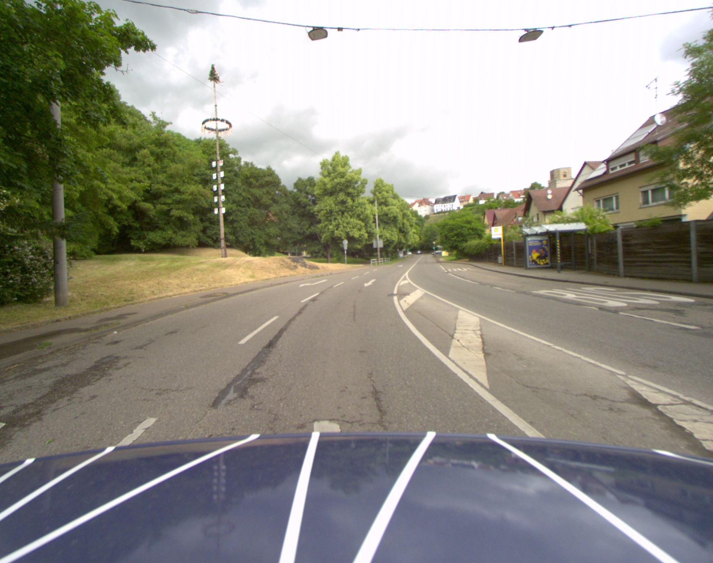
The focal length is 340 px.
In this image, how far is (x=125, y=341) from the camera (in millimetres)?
6920

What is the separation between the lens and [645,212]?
26899 millimetres

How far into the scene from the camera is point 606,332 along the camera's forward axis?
25.2ft

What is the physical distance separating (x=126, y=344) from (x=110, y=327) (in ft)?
6.15

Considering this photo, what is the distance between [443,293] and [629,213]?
2244cm

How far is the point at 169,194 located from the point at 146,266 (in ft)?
56.3

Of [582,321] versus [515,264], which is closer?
[582,321]

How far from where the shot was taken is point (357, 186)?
46675 mm

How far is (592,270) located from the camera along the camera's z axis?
19648 millimetres

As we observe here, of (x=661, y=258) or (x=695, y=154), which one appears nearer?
(x=695, y=154)

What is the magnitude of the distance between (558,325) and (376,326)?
4051 millimetres

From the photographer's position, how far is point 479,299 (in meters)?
12.6

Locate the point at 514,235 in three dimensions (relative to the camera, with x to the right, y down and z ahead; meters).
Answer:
(11.97, -3.61, 28.02)

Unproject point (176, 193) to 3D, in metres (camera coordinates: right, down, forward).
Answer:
(-20.12, -9.74, 35.21)

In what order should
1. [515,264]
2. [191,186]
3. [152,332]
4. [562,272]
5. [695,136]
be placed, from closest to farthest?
1. [152,332]
2. [695,136]
3. [562,272]
4. [515,264]
5. [191,186]

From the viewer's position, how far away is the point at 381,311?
34.4 ft

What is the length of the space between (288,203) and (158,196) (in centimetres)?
2858

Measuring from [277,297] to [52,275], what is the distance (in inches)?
302

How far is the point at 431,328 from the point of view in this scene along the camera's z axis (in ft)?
26.4

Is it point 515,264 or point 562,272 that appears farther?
point 515,264

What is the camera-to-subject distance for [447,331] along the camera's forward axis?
25.5ft

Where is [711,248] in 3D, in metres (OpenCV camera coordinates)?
(11.06, -1.08, 12.23)

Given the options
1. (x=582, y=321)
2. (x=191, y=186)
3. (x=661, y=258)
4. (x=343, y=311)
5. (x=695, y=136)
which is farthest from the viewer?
(x=191, y=186)
